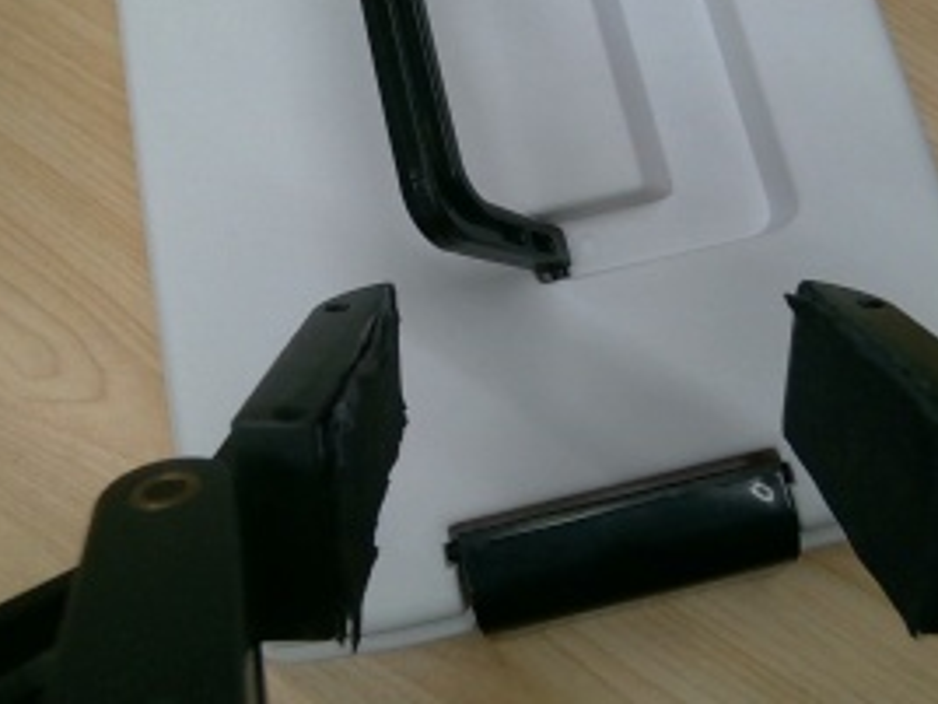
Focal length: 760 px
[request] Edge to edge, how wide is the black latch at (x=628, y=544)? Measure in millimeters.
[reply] ~21mm.
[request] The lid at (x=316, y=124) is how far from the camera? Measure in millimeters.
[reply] ~182mm.
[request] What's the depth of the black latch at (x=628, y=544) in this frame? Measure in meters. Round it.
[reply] ~0.16m.
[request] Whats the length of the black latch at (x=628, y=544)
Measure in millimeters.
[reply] ~70mm.
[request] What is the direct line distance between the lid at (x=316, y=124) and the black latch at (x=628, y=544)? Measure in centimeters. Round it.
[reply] ~12cm.
